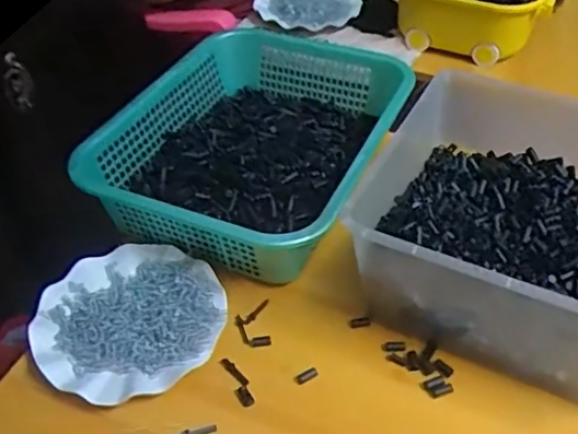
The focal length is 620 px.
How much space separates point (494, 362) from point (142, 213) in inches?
14.57

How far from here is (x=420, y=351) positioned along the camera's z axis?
60.1 cm

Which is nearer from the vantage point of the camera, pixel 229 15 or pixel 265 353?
pixel 265 353

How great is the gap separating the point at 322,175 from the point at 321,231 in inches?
5.22

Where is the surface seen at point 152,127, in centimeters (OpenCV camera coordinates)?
(-16.5, -10.9, 75.6)

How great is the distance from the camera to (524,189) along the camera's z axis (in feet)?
2.212

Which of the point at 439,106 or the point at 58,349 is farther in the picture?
the point at 439,106

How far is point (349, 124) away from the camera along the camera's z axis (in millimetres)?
846

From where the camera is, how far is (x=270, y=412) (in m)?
0.556

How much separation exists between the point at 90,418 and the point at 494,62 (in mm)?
791

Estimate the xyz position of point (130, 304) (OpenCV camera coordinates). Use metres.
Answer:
(-0.156, 0.086, 0.615)

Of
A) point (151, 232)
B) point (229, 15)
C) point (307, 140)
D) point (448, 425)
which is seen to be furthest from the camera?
point (229, 15)

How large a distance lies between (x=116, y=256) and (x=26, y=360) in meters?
0.137

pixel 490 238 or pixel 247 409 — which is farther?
pixel 490 238

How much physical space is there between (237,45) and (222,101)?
0.078 meters

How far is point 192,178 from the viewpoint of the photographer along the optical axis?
0.705m

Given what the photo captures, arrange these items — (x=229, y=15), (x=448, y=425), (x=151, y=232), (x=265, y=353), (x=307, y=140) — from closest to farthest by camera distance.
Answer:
(x=448, y=425) < (x=265, y=353) < (x=151, y=232) < (x=307, y=140) < (x=229, y=15)

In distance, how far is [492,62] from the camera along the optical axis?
0.996 m

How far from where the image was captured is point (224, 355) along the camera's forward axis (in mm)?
597

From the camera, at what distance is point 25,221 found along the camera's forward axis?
1.025 m

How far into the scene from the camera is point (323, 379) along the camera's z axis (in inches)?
22.70

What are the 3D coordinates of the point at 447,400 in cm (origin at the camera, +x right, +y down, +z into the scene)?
(14.2, 16.5, 56.0)

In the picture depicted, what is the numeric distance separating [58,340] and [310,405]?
0.801 ft
